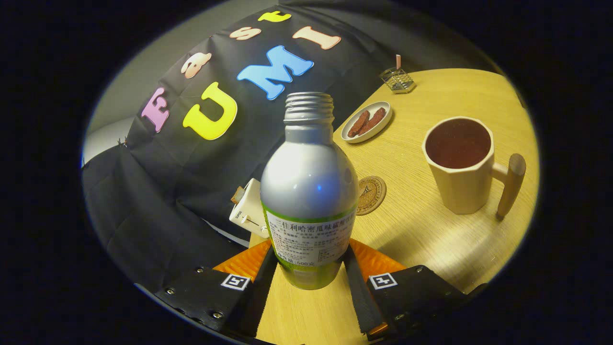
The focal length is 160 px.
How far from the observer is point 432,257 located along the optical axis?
0.139 meters

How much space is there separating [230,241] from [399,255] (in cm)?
92.6

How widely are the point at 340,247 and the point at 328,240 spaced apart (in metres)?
0.020

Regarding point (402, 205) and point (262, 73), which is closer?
point (402, 205)

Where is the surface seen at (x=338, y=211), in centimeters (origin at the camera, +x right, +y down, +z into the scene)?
(1.4, 2.0, 8.2)

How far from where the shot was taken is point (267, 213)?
91 millimetres

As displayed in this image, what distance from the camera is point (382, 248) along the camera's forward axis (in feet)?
0.687

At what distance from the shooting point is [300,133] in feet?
0.266

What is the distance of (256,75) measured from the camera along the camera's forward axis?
0.593 metres

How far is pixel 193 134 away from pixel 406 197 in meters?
0.948

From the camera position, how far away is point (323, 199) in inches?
3.05

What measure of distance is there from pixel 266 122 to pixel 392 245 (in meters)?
0.734

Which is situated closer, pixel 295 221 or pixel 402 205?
pixel 295 221

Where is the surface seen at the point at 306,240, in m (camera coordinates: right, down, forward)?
(-0.003, 0.043, 0.087)

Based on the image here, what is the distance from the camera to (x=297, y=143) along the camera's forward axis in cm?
8.4

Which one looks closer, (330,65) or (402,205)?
(402,205)

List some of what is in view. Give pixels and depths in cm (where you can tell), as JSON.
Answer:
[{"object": "round brown coaster", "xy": [371, 194], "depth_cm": 30.2}, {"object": "silver bottle", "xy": [308, 191], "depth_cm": 7.6}, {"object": "cream cup", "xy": [462, 165]}, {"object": "little wire holder", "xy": [397, 79]}, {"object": "small white oval dish", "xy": [368, 121], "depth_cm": 49.0}, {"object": "wooden table", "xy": [422, 239], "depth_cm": 17.0}]

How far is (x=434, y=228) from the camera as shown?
0.543 feet
